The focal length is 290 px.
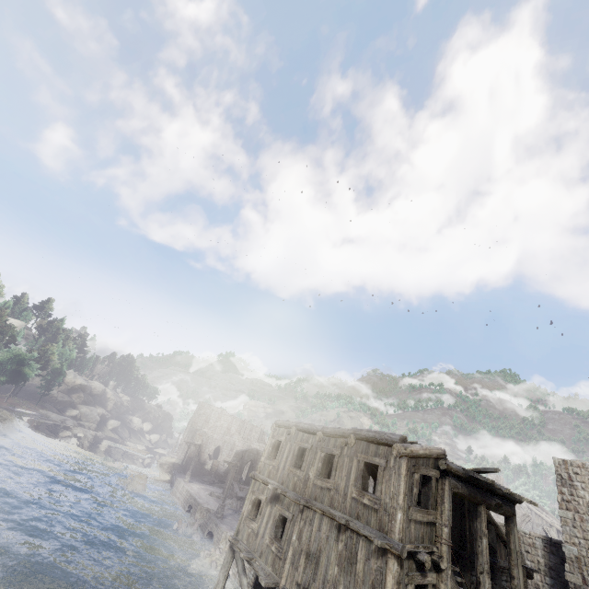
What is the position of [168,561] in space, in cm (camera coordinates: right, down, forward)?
(-910, 1936, 2133)

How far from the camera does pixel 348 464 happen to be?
11367 millimetres

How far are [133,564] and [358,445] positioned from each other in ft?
65.3

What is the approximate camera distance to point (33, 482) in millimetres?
28953

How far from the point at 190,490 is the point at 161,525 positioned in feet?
26.5

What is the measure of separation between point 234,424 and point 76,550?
5683 cm

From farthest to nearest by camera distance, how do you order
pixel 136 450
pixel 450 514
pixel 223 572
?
pixel 136 450
pixel 223 572
pixel 450 514

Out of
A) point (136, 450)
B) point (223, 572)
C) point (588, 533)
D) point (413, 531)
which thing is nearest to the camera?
point (413, 531)

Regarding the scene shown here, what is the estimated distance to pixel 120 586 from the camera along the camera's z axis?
16.9 meters

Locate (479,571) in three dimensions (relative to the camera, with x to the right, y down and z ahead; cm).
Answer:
(636, 957, 1016)

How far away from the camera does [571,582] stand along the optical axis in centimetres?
1652

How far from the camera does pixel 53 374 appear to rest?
72.6 metres

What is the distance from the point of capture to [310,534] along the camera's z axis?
11.0 m

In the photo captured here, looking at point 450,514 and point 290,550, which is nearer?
point 450,514

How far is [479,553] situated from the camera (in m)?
10.4

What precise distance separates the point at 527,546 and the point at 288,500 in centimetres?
1878

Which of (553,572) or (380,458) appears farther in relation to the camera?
(553,572)

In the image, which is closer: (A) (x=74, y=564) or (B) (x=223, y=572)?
(B) (x=223, y=572)

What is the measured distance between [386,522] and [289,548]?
15.7 feet

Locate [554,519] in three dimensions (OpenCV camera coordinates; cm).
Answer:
(4011, 3472, 4544)

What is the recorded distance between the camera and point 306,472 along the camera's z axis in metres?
13.0

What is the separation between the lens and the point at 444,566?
9039 millimetres

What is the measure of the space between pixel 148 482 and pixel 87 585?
3058 centimetres
